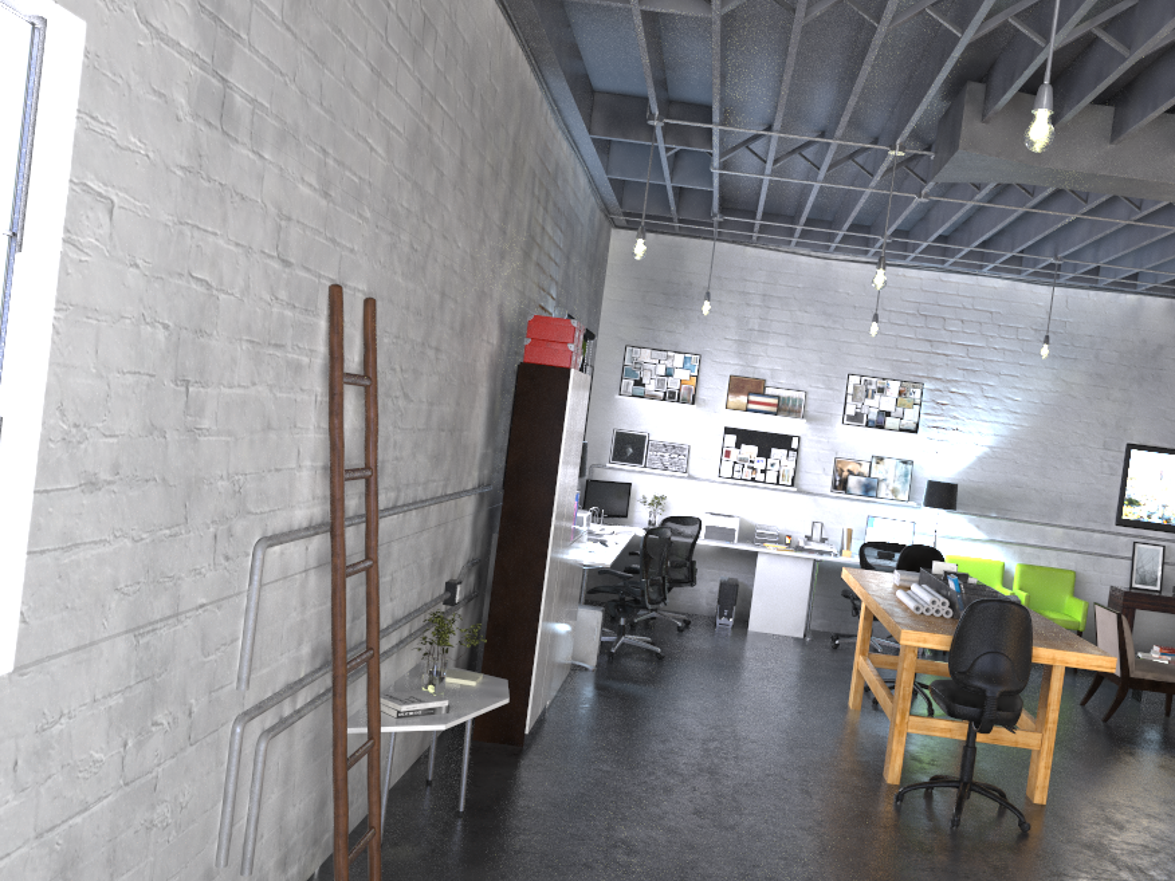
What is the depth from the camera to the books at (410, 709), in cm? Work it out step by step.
Edges: (380, 706), (448, 710)
Actual span parallel to the image plane ≈ 27.3 cm
Span in pixels = √((448 − 380)² + (710 − 706)²) = 68 px
Focal length ≈ 1190 px
Depth = focal length × actual span / span in pixels = 1190 × 27.3 / 68 = 477.8 cm
